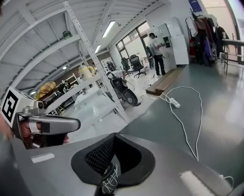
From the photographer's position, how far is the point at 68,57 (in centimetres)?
69.8

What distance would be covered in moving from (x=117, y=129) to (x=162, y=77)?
2199 mm

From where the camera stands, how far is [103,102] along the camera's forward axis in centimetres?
92.6

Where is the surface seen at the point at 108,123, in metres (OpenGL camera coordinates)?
(-0.254, -0.486, -1.236)

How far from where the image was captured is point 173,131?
0.593 m

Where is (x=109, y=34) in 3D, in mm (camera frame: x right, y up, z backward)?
(-703, 3887, -3297)

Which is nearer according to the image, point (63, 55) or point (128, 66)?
point (63, 55)

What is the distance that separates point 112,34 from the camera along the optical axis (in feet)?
11.160

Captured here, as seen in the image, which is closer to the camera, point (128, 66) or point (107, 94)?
point (107, 94)

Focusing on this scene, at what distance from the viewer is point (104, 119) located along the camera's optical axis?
1390 mm

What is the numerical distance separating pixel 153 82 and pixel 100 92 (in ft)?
6.352

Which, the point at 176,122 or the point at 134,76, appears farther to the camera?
the point at 134,76

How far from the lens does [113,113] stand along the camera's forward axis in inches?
57.08

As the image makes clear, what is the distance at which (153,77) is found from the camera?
2.738m

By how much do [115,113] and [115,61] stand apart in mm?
5248

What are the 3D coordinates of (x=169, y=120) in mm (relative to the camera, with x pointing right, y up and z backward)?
(560, -256, -718)

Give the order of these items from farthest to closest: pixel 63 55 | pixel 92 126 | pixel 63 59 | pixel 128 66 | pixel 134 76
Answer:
pixel 128 66 > pixel 134 76 > pixel 92 126 > pixel 63 59 > pixel 63 55

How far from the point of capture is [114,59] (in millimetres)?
5371

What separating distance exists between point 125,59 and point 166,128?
4.668 meters

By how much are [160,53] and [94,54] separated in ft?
8.991

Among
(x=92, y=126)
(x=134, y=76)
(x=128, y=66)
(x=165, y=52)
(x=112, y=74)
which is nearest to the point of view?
(x=92, y=126)

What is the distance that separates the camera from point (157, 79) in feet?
8.126

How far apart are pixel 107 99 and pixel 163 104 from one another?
32.63 inches
